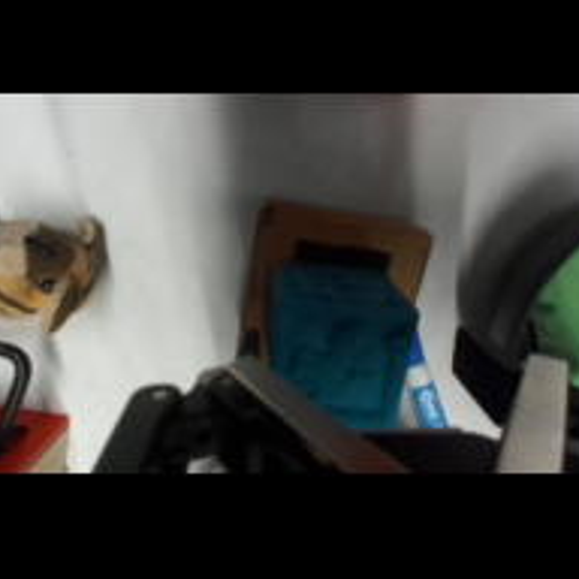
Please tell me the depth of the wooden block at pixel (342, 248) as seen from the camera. Somewhere near 181 mm.
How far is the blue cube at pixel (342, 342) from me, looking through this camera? Approximately 145 mm.
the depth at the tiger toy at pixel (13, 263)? About 163 mm from the camera.
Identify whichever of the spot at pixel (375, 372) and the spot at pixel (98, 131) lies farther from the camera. The spot at pixel (98, 131) is further away.
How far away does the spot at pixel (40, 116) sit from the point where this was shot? Roughly 192 mm.
